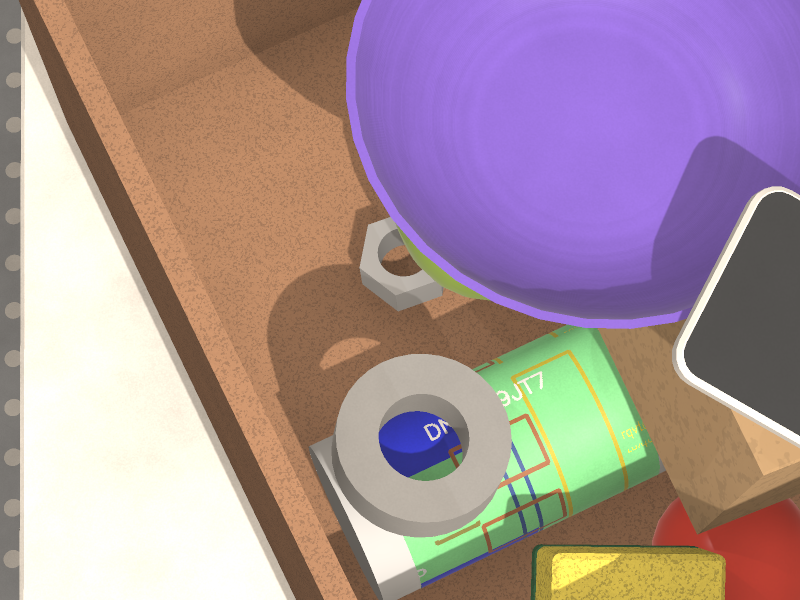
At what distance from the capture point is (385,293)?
1006mm

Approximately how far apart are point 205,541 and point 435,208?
207mm

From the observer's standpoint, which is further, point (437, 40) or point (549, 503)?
point (549, 503)

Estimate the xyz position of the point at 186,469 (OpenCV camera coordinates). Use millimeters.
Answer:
(-83, 66, 997)

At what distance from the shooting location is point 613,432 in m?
0.93

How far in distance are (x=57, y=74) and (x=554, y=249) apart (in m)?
0.20

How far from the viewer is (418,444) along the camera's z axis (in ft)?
3.03

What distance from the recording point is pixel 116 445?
100.2cm

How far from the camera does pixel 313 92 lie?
1052 millimetres

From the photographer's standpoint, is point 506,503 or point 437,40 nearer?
point 437,40

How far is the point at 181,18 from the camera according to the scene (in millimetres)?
1008

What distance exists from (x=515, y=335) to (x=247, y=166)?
0.13 metres

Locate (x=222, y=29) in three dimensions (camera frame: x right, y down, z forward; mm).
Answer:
(-71, -108, 1030)

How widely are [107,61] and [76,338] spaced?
11.0cm

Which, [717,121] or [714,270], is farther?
[717,121]

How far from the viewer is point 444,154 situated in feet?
2.82

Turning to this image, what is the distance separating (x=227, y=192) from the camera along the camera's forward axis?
1037mm

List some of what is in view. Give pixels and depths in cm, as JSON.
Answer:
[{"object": "bowl", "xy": [576, 141], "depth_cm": 86.6}]
